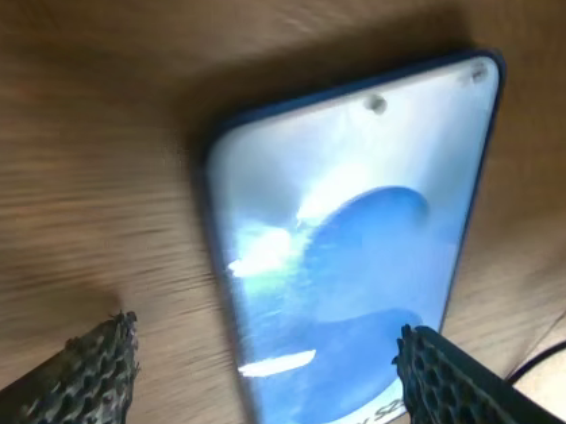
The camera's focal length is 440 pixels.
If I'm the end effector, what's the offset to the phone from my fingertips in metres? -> right: 0.01, up: 0.03, forward: 0.02
